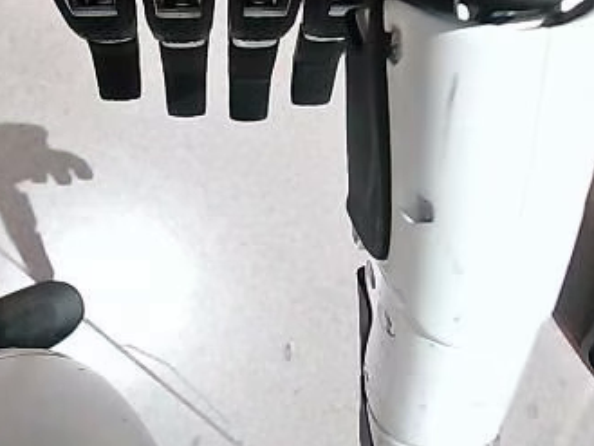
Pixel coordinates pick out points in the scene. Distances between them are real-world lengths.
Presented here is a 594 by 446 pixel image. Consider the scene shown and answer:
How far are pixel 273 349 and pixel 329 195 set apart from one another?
17.4 cm

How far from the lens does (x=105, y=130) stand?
56.6 centimetres

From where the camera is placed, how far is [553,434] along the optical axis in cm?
78.5

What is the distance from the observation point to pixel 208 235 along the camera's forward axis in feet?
2.010

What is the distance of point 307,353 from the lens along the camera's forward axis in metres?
0.652

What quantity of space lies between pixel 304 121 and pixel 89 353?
325 millimetres

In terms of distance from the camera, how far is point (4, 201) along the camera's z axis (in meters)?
0.535

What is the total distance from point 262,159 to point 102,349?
252 millimetres

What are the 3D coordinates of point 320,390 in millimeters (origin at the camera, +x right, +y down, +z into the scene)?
(22, 175, 659)

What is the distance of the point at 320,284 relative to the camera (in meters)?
0.658

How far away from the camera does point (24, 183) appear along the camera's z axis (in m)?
0.538

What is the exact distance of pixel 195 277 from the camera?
2.005 feet

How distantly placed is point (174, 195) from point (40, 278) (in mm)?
152

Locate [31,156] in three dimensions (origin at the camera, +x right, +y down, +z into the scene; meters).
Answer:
(-0.255, -0.063, 0.537)

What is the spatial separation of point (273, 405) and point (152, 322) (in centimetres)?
15.6

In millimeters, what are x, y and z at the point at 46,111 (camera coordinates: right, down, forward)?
(-244, -108, 540)

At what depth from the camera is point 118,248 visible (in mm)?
580

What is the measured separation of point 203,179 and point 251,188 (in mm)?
55
